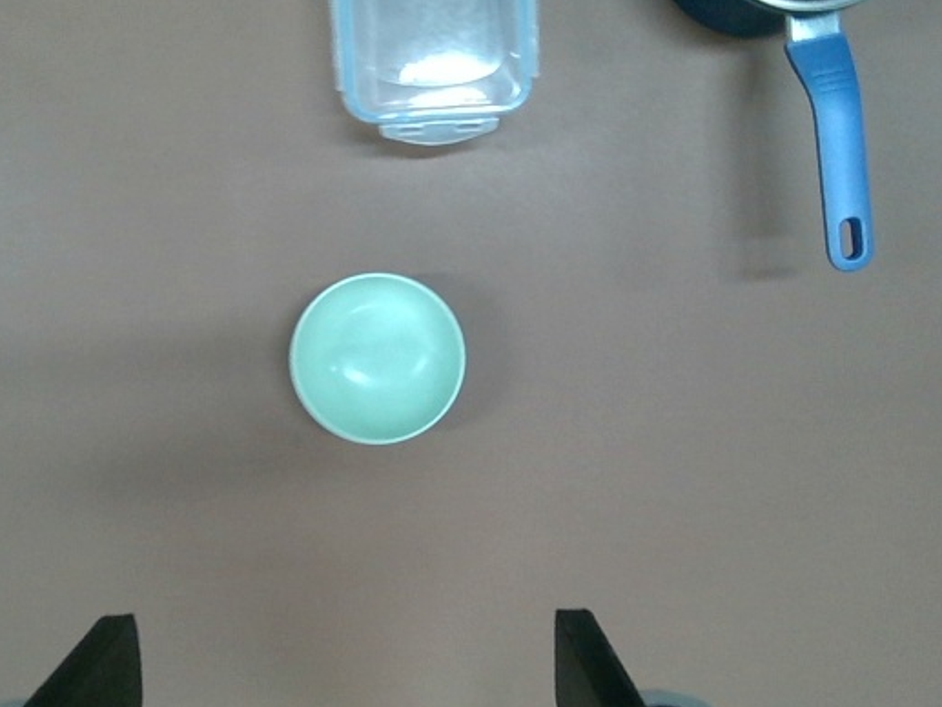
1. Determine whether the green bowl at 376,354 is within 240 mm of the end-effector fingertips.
Nope.
